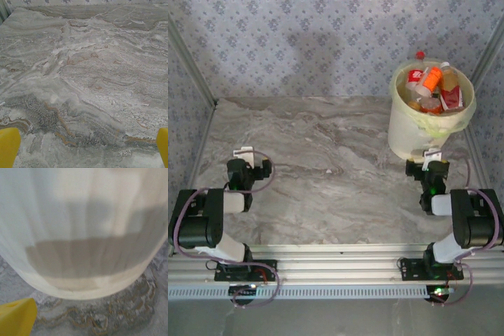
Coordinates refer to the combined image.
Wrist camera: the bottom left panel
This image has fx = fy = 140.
the bin at <88, 231> vertical misalignment, end effector frame: Up by 5 cm
